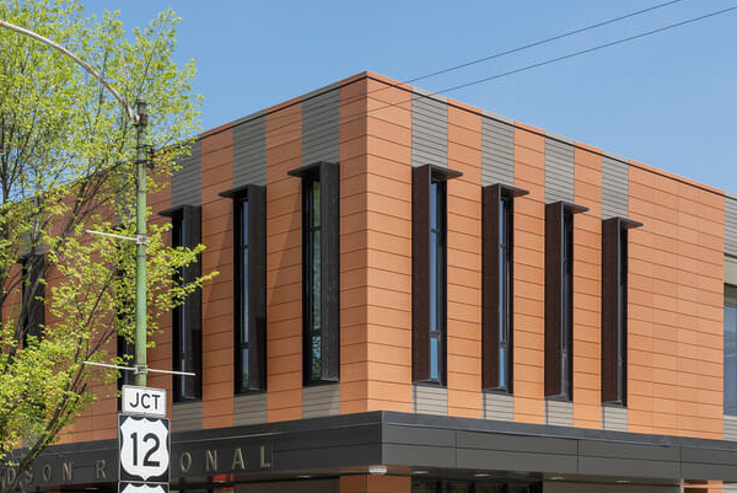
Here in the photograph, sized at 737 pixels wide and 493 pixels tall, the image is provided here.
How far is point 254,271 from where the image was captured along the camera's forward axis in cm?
2272

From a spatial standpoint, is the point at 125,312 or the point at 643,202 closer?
the point at 125,312

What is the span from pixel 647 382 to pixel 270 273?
9.37 meters

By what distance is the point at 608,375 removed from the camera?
25473 mm

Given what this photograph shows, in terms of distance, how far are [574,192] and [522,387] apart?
4.42 metres

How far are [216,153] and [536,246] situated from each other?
657cm

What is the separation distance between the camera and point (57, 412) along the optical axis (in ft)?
66.5

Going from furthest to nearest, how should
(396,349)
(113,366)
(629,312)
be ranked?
(629,312) → (396,349) → (113,366)

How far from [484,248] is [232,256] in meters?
4.77

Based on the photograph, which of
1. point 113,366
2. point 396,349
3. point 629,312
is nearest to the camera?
point 113,366

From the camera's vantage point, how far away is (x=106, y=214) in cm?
2372

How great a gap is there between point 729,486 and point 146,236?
17.7m

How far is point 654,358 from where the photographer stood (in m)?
27.2

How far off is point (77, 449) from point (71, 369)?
200 inches

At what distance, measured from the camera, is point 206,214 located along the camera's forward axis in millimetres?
23923

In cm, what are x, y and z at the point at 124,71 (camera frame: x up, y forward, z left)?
(298, 2076, 419)

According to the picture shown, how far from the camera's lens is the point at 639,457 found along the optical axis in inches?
966

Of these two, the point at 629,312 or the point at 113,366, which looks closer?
the point at 113,366

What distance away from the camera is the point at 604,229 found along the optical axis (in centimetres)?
2605

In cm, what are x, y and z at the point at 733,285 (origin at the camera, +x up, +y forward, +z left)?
(-112, 3355, -962)

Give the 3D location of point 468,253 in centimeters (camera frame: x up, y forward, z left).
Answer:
(-16, 2303, -183)

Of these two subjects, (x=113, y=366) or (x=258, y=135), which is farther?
(x=258, y=135)

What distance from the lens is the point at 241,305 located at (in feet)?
75.4
